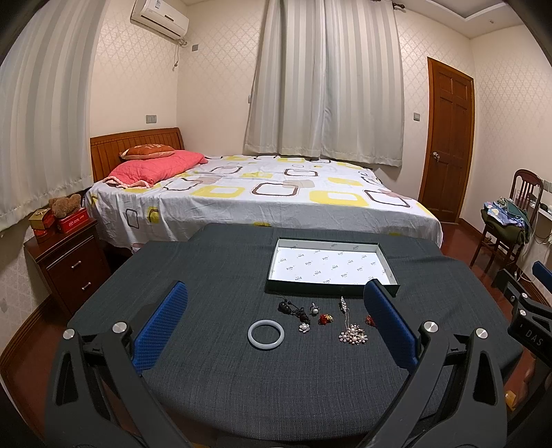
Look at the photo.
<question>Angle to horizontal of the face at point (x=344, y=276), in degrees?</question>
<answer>1</answer>
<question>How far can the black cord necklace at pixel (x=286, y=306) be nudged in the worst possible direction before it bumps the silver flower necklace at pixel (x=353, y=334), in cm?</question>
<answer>6.3</answer>
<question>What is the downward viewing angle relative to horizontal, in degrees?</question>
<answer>24</answer>
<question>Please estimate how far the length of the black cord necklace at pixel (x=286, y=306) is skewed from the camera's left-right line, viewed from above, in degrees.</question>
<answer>53</answer>
